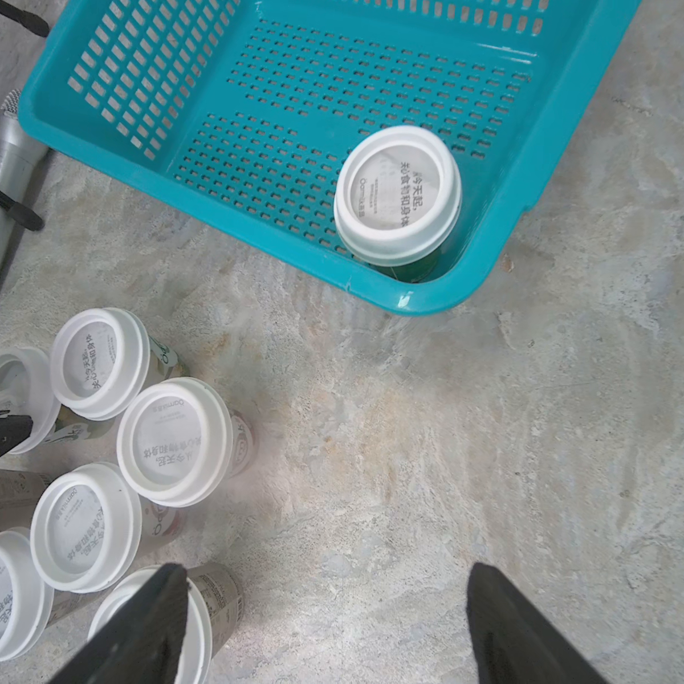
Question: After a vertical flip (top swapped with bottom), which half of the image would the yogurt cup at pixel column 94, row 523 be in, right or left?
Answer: left

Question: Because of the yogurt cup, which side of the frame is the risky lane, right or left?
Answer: left

